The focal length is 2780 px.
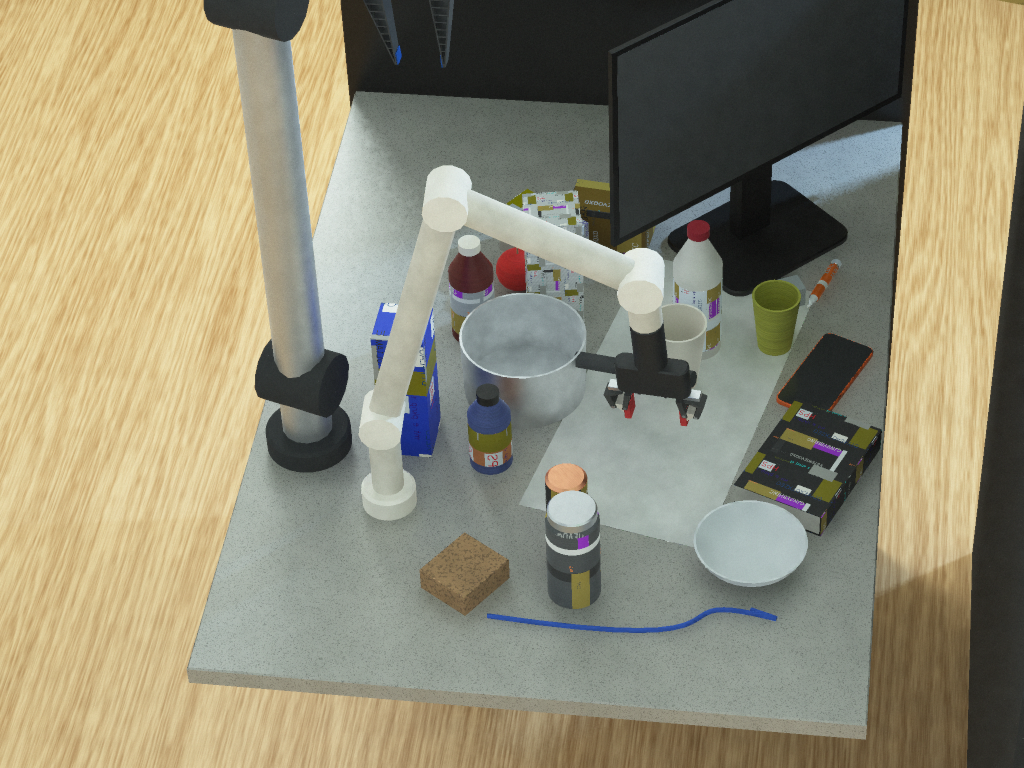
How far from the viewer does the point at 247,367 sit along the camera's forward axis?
5.217 metres

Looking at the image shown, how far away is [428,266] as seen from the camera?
3314 mm

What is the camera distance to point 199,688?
15.240 ft

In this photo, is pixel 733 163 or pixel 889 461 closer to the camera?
pixel 733 163

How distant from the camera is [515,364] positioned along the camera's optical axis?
12.483 feet

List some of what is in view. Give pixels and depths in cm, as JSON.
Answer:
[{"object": "monitor", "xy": [743, 118], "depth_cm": 380.1}, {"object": "bowl", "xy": [750, 543], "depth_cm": 354.6}]

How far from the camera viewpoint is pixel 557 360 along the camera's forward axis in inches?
149.91

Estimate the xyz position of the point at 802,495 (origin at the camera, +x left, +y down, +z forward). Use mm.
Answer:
(-372, 143, 3562)

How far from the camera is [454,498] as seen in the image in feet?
11.906

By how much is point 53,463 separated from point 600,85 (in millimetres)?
1415

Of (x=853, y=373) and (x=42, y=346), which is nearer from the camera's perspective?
(x=853, y=373)

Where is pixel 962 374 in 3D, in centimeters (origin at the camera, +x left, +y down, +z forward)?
(-83.1, -1.8, 513.5)

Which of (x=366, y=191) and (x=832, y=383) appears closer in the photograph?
(x=832, y=383)

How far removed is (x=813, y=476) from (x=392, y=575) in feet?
1.827

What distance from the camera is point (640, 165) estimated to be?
372.0cm

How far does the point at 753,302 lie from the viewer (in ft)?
12.329

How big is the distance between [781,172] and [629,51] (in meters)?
0.583

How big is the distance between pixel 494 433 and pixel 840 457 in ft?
1.476
